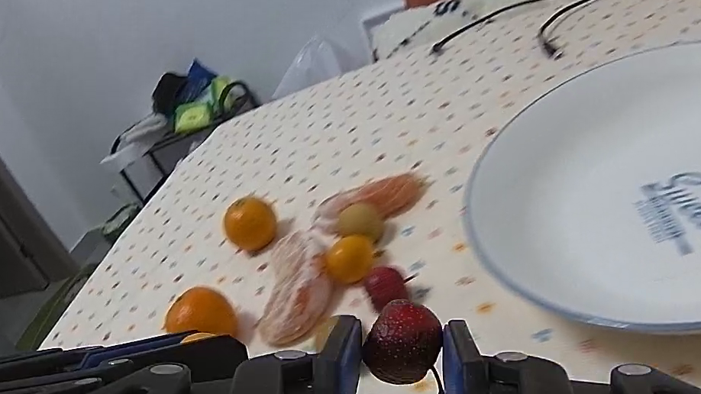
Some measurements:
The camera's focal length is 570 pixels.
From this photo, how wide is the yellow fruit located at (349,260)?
0.026 m

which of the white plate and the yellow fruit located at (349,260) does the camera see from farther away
the yellow fruit

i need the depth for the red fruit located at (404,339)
0.129 m

